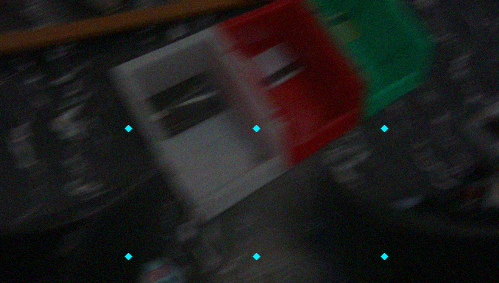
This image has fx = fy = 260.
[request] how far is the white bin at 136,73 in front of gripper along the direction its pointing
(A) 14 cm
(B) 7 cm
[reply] A
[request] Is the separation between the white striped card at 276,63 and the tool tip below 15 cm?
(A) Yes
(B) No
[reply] B
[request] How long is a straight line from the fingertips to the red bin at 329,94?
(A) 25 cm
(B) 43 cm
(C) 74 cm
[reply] A
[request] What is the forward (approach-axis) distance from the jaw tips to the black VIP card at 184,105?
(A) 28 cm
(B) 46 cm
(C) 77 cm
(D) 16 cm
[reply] D
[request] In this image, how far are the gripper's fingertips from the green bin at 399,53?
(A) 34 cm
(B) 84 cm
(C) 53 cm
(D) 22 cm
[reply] A
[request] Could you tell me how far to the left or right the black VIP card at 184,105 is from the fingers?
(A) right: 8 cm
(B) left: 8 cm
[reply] B
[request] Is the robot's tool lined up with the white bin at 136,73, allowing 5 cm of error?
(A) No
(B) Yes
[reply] A
